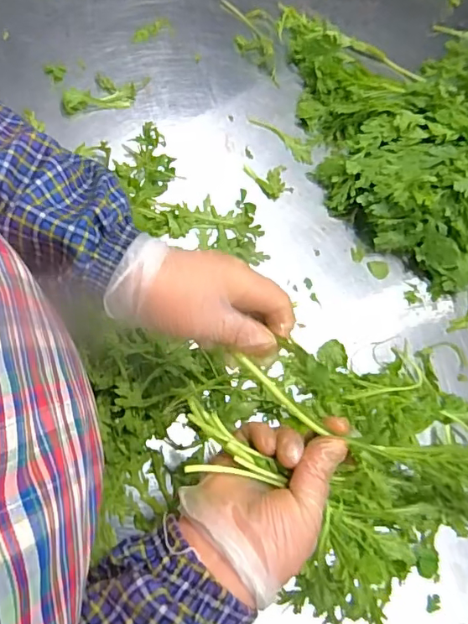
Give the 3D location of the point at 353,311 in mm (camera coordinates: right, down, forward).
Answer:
(117, -7, 568)

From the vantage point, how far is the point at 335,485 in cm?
35.9

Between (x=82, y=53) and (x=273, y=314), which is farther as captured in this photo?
(x=82, y=53)

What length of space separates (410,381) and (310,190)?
232 millimetres

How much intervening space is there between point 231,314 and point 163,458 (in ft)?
0.626

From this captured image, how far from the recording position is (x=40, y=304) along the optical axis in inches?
11.31

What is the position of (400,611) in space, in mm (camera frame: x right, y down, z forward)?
(127, 242, 486)

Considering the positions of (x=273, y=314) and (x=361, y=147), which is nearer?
(x=273, y=314)

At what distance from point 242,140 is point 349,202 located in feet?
0.474

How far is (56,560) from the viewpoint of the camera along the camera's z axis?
0.723ft

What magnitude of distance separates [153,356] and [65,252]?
0.608 feet

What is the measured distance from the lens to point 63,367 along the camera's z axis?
0.292m

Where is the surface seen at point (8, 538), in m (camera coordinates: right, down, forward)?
(-0.092, 0.089, 0.198)

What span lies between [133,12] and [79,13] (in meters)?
0.075

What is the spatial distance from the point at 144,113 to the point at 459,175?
34.9 cm

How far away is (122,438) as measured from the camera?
448 millimetres

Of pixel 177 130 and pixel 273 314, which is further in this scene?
pixel 177 130

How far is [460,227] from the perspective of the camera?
563 millimetres

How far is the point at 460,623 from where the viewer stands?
49.8 cm

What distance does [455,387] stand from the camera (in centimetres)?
56.8

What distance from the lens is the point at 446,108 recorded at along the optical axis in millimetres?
605
